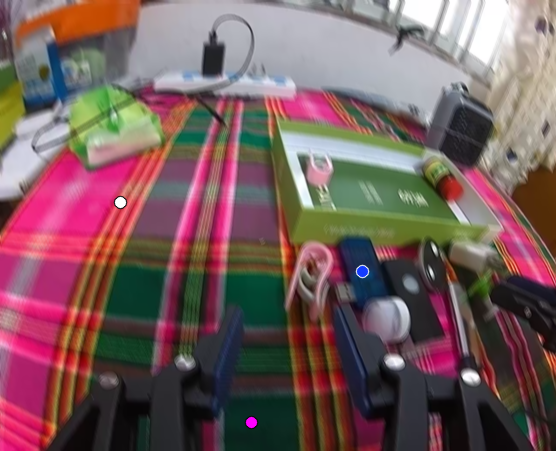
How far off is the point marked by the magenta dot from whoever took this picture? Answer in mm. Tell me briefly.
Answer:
102 millimeters.
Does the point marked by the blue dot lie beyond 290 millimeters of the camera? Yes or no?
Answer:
no
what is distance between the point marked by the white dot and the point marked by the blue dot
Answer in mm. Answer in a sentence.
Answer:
The distance is about 196 millimeters.
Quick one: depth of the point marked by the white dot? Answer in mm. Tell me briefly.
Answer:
Roughly 193 millimeters.
